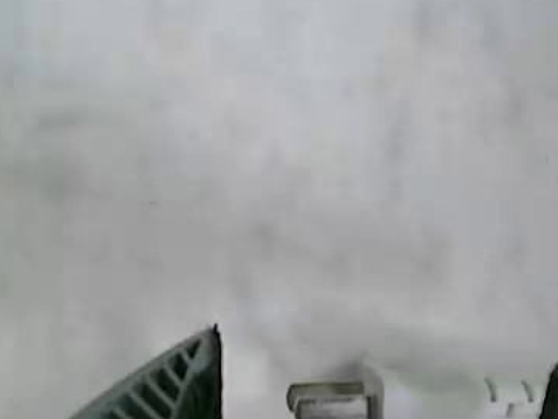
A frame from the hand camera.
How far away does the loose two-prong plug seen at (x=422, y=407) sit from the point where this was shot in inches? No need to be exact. ~5 inches
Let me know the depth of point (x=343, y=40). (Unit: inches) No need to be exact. ~6 inches
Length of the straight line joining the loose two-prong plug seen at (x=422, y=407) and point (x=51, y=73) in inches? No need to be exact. ~4 inches
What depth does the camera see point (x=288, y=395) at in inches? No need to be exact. ~6 inches
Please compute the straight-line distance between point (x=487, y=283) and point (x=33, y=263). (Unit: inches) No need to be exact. ~4 inches
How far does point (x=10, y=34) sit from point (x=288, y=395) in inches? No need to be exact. ~4 inches
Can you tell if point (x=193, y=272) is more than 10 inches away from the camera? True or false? false
